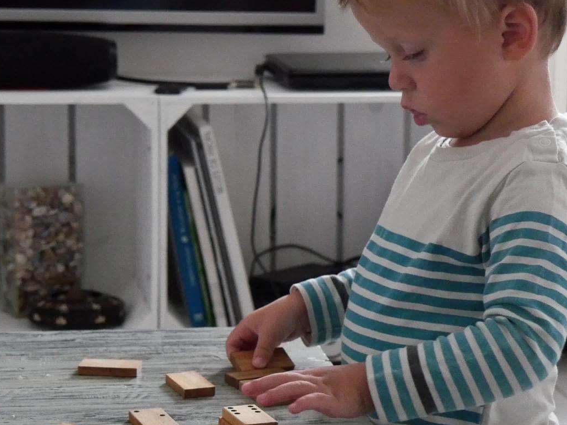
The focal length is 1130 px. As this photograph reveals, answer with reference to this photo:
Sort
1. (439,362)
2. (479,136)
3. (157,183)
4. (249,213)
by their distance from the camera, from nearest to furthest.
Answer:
(439,362), (479,136), (157,183), (249,213)

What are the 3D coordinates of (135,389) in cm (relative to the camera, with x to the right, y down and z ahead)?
(-11, 13, 87)

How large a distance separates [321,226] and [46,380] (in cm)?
169

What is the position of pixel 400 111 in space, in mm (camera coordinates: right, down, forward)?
(258, -223, 2480)

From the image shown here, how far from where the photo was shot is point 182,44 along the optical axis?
95.9 inches

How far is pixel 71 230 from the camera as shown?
91.9 inches

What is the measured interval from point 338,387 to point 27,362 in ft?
0.88

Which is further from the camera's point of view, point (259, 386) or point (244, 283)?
point (244, 283)

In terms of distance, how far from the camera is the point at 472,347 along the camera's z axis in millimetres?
813

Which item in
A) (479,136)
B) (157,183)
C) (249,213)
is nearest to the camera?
(479,136)

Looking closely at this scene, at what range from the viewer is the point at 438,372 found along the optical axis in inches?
32.1

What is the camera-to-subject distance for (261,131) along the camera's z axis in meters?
2.50

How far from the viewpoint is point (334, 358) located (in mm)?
2211

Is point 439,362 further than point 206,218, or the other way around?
point 206,218

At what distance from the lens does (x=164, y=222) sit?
6.96 feet

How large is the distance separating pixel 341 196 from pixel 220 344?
1573mm

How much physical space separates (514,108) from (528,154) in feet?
0.25

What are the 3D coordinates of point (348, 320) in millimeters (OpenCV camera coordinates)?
(58, 96, 1007)

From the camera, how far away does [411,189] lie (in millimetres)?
1021

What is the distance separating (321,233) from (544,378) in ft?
5.65

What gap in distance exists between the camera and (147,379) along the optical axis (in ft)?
2.94

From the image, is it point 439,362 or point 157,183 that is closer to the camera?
point 439,362

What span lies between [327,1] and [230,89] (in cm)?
38
